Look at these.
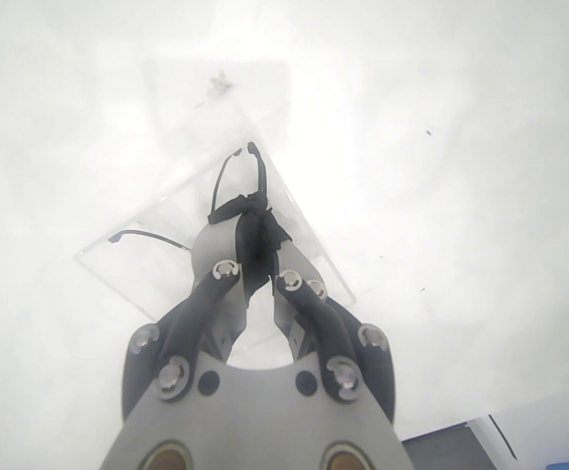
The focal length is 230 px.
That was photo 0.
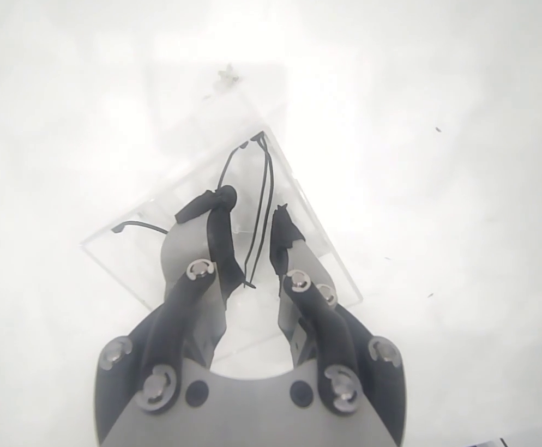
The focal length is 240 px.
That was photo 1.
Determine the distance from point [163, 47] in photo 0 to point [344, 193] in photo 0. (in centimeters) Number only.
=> 11.4
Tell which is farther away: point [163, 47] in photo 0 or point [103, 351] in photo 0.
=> point [103, 351] in photo 0
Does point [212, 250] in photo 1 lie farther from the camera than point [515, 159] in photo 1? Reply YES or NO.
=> NO
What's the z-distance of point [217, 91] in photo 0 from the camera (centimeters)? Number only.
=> 10.1
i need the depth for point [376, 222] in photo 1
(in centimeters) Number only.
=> 15.2
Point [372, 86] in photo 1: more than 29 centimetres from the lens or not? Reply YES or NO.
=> NO
